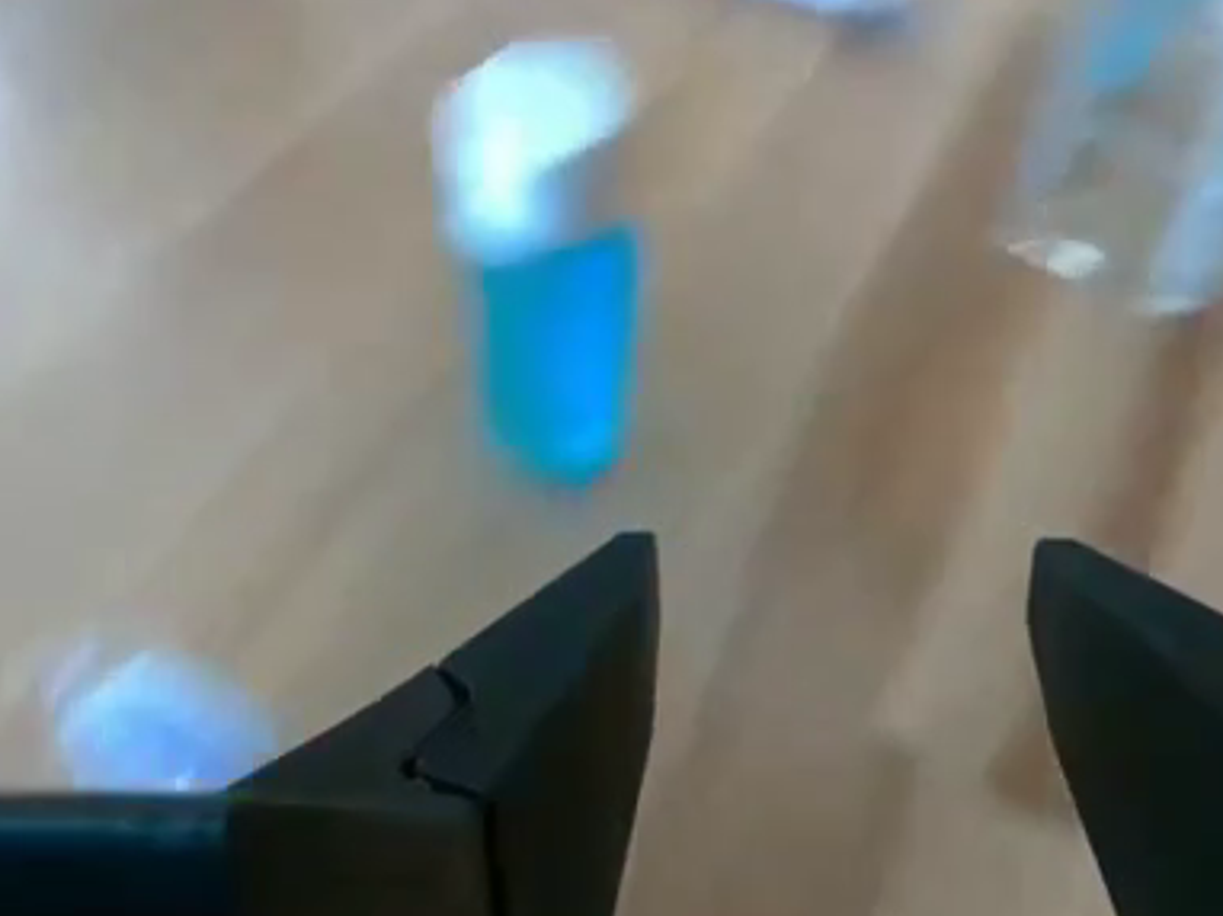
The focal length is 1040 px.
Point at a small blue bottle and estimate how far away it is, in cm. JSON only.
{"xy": [552, 309], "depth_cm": 17.3}
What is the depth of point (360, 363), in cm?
21.7
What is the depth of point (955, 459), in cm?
23.0
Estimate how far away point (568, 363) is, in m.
0.18
